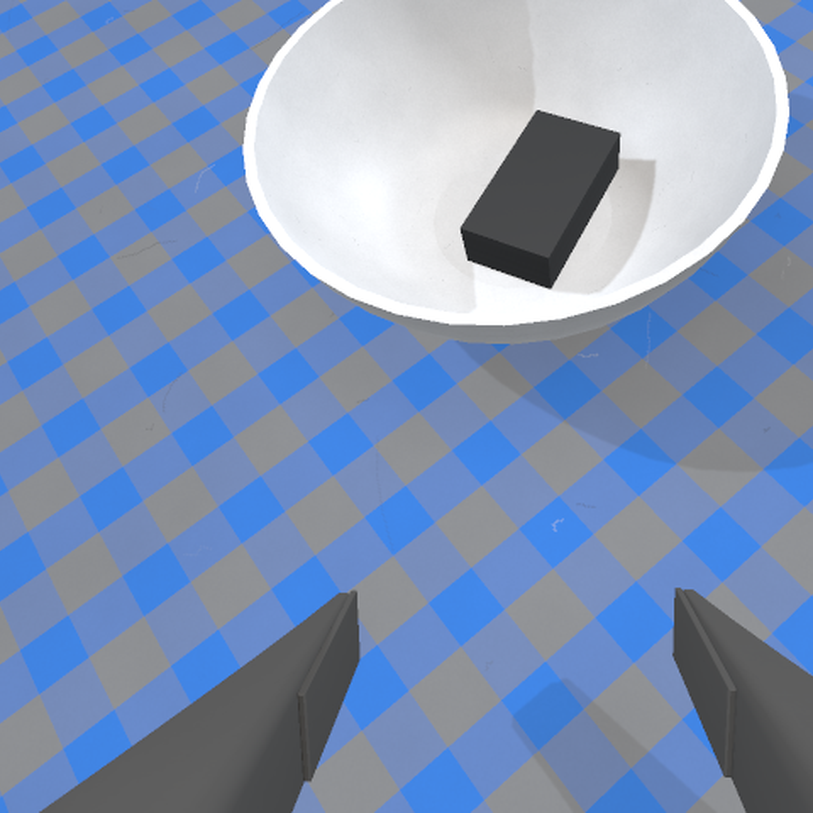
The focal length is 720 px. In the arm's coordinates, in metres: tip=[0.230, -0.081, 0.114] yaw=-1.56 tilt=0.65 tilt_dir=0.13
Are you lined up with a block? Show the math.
Block: at (541, 199)
Spot straight below the gripper: (526, 643)
Error right in the image ≈ 0.007 m
Error up in the image ≈ 0.124 m
Image right, in the arm's axes = (cos(yaw), sin(yaw)) = (cos(-1.56), sin(-1.56)) = (0.011, -1.000)
Image up, in the arm's axes = (-sin(yaw), cos(yaw)) = (1.000, 0.011)
Move = error right · image right + error up · image up = 0.007 · (0.011, -1.000) + 0.124 · (1.000, 0.011) = (0.124, -0.006) m
New position = tip + move = (0.230, -0.081) + (0.124, -0.006) = (0.354, -0.087) m
Distance to move = √(0.124² + (-0.006)²) = 0.124 m
Lined up (within 0.02 m)? 0.124 ≥ 0.02, so no
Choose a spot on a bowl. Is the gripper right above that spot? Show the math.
Bowl: at (449, 105)
Spot straight below the gripper: (526, 643)
Error right in the image ≈ -0.022 m
Error up in the image ≈ 0.174 m
Image right, in the arm's axes = (cos(yaw), sin(yaw)) = (cos(-1.56), sin(-1.56)) = (0.011, -1.000)
Image up, in the arm's axes = (-sin(yaw), cos(yaw)) = (1.000, 0.011)
Move = error right · image right + error up · image up = -0.022 · (0.011, -1.000) + 0.174 · (1.000, 0.011) = (0.174, 0.024) m
New position = tip + move = (0.230, -0.081) + (0.174, 0.024) = (0.404, -0.057) m
Distance to move = √(0.174² + 0.024²) = 0.176 m
Lined up (within 0.02 m)? 0.176 ≥ 0.02, so no
